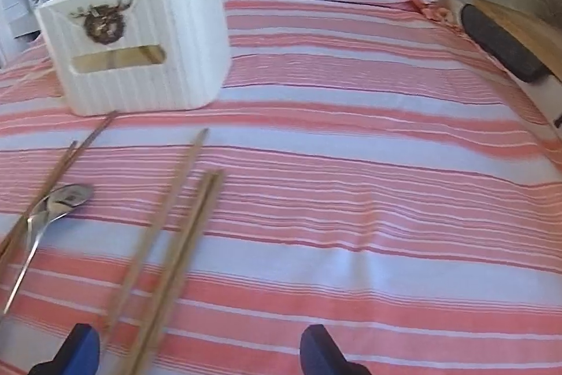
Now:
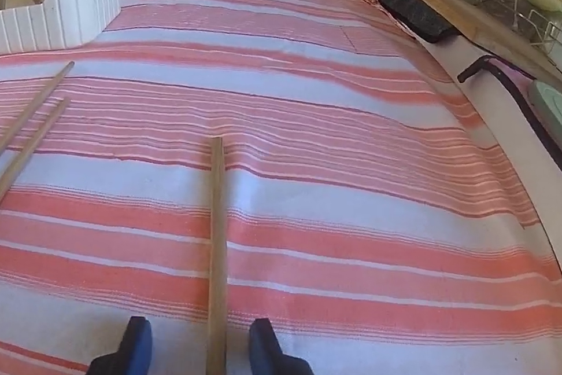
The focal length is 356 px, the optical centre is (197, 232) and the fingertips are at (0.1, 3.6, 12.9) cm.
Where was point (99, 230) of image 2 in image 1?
[281, 319]
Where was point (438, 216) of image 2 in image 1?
[550, 281]
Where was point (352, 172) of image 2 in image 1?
[484, 245]
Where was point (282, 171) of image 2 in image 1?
[428, 249]
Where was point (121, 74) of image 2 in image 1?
[259, 144]
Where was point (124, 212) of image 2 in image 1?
[300, 300]
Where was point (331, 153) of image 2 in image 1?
[464, 226]
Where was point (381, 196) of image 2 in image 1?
[507, 268]
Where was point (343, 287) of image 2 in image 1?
[481, 360]
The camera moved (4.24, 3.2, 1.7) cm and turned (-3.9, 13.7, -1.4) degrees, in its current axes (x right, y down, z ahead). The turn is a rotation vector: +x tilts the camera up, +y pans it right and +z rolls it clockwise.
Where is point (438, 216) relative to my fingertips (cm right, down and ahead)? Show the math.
In image 1: (550, 281)
Lens distortion: too large to triangulate
Depth by eye ≈ 16.5 cm
Right of the camera ≈ 13.4 cm
Down from the camera ≈ -0.9 cm
Offset = (right, down, depth) - fingertips = (13.4, -0.9, 16.5) - (0.1, 3.6, 12.9) = (13.3, -4.5, 3.6) cm
Would the fingertips close on that exact spot? no
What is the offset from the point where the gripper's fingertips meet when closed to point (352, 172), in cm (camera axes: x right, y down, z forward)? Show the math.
In image 1: (484, 245)
Lens distortion: too large to triangulate
Depth by eye ≈ 18.2 cm
Right of the camera ≈ 8.6 cm
Down from the camera ≈ -3.3 cm
Offset = (right, down, depth) - fingertips = (8.6, -3.3, 18.2) - (0.1, 3.6, 12.9) = (8.5, -6.9, 5.3) cm
Would the fingertips close on that exact spot? no
